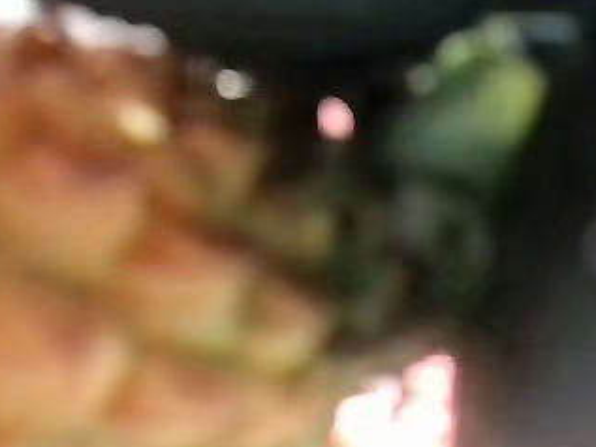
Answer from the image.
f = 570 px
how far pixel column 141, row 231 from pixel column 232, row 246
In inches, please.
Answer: 0.5 in
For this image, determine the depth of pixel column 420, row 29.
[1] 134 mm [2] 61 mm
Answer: [2] 61 mm
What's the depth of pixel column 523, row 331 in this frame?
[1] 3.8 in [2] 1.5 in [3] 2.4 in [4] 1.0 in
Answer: [3] 2.4 in
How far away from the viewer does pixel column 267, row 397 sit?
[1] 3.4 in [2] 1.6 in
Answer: [1] 3.4 in
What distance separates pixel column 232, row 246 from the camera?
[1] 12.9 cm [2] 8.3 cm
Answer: [2] 8.3 cm
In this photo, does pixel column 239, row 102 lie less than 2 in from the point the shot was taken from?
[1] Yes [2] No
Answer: [2] No
